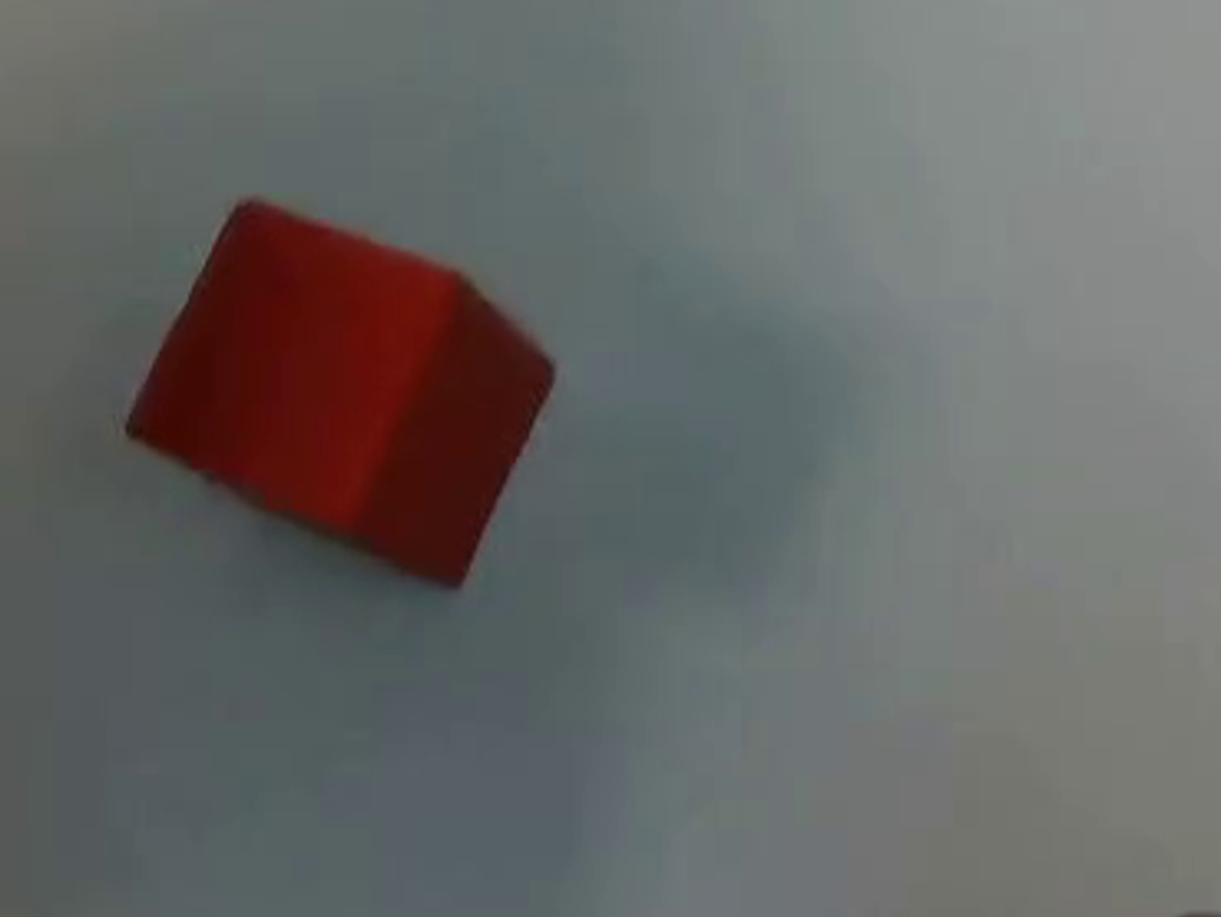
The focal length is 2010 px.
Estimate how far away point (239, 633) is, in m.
0.39
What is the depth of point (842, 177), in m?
0.38
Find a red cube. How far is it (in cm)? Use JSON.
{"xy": [335, 375], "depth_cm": 34.0}
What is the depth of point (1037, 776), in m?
0.33
